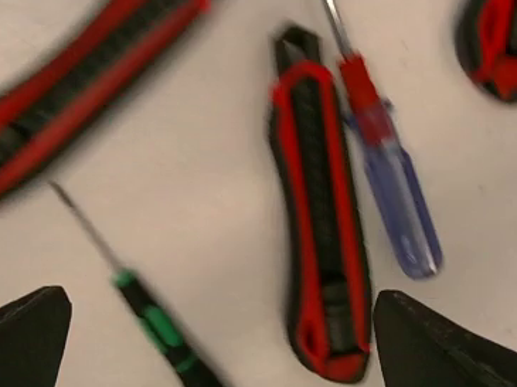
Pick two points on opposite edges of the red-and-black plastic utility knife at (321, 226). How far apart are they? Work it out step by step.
Real span ≈ 15.3 cm
Endpoints: (303, 29), (335, 380)
Span in the image = √((335 - 303)² + (380 - 29)²) = 352 px
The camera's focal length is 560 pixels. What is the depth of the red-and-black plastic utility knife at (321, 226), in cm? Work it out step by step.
Distance from the camera = focal length · real span / span in the image = 560 · 15.3 / 352 = 24.3 cm
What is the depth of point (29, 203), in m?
0.242
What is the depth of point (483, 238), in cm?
25.7
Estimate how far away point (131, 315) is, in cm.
25.6
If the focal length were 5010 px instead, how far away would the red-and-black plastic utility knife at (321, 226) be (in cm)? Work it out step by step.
Distance from the camera = focal length · real span / span in the image = 5010 · 15.3 / 352 = 217.8 cm
